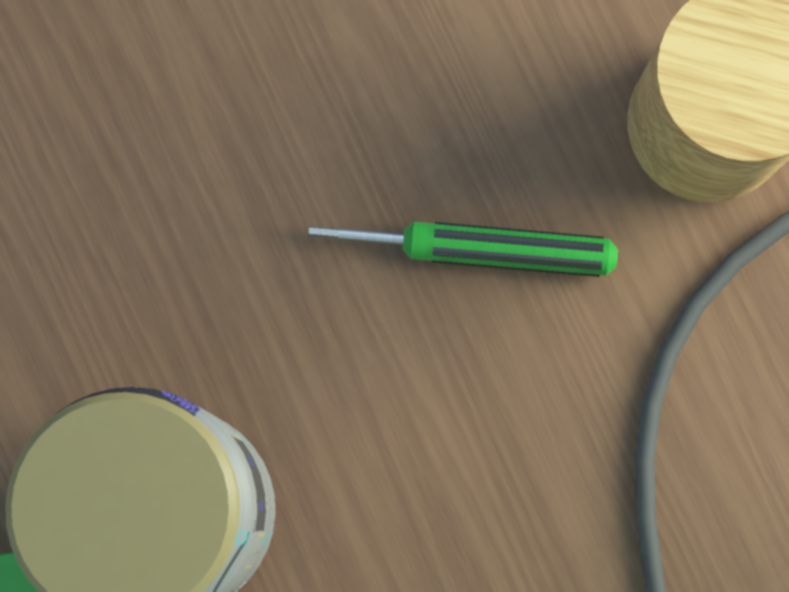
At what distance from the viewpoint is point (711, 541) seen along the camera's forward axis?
0.676 metres

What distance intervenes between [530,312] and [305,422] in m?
0.083

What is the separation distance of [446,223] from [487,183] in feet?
0.073

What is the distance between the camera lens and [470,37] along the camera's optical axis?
2.278ft

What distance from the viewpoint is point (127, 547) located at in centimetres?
54.0

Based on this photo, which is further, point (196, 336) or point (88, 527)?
point (196, 336)

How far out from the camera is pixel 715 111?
610mm

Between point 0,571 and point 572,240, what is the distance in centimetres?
21.2

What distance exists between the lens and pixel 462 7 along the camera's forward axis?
695 millimetres

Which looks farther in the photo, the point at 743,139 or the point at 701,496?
the point at 701,496

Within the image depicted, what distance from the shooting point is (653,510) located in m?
0.671

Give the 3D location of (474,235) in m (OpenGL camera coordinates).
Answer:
(0.026, 0.020, -0.674)

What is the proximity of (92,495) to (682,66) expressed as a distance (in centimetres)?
21.6

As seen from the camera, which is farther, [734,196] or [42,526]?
[734,196]

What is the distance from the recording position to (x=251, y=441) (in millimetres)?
679

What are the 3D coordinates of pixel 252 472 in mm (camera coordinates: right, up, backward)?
(-41, -51, -590)

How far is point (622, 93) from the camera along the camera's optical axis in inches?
27.25

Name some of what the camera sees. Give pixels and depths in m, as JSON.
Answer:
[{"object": "jar", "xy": [138, 498], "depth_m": 0.542}]
